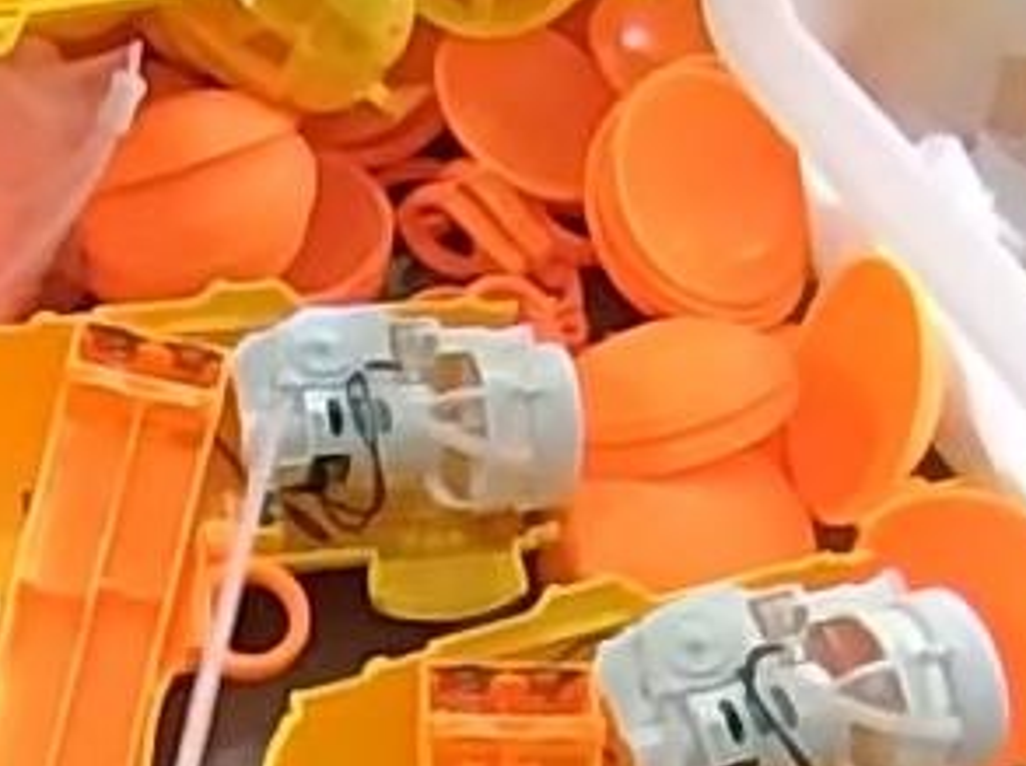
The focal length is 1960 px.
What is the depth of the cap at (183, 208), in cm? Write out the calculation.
Edges: (82, 214), (312, 213)
Physical size ≈ 5.4 cm
Size in pixels = √((312 - 82)² + (214 - 213)²) = 230 px
Distance from the camera = focal length · physical size / size in pixels = 1960 · 5.4 / 230 = 46.0 cm
